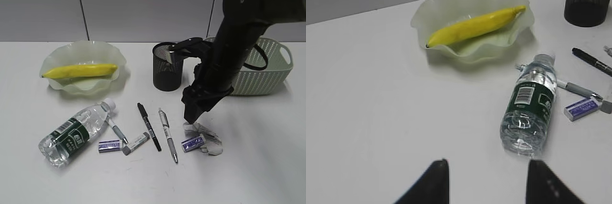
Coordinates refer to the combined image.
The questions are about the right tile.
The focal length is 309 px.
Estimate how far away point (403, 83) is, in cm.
51.7
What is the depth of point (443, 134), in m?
0.439
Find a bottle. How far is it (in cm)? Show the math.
Position in the image: (530, 107)
Endpoints: (510, 100), (552, 109)
Apparent size = sqrt((552 - 510)^2 + (109 - 100)^2) = 43 px
True size: about 5.7 cm
Distance = focal length * true size / apparent size = 309 * 5.7 / 43 = 41.0 cm
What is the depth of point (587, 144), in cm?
41.2
